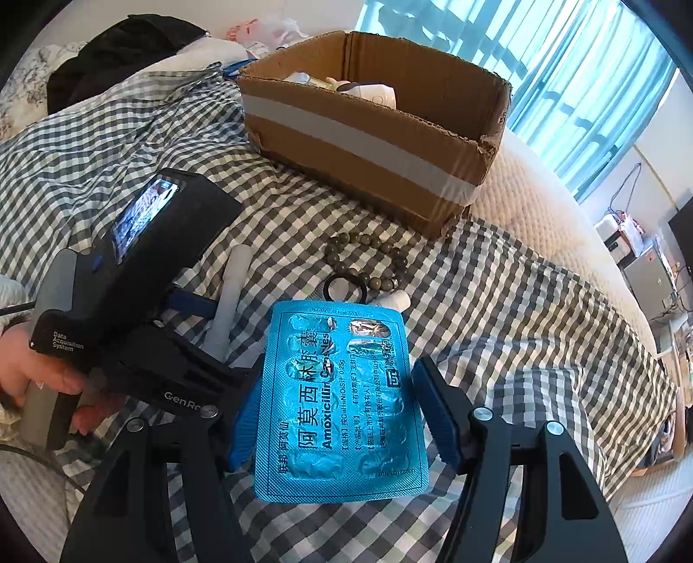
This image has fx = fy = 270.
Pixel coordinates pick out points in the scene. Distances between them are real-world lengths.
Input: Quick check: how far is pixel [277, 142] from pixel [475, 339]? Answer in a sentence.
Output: Measured in 3D, the distance from pixel [277, 142] to pixel [475, 339] is 30.5 centimeters.
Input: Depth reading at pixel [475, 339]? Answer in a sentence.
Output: The picture puts pixel [475, 339] at a depth of 24.9 centimeters.
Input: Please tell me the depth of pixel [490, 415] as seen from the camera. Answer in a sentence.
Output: Pixel [490, 415] has a depth from the camera of 7.0 centimeters.
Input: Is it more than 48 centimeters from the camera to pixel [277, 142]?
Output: no
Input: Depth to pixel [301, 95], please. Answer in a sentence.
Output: Pixel [301, 95] lies at roughly 19.1 centimeters from the camera.
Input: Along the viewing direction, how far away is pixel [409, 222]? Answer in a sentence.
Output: The estimated depth of pixel [409, 222] from the camera is 28.6 centimeters.
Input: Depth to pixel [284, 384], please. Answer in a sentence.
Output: In this image, the depth of pixel [284, 384] is roughly 10.1 centimeters.
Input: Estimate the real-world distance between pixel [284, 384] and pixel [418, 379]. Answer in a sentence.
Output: A string stretched from pixel [284, 384] to pixel [418, 379] would measure 5.6 centimeters.
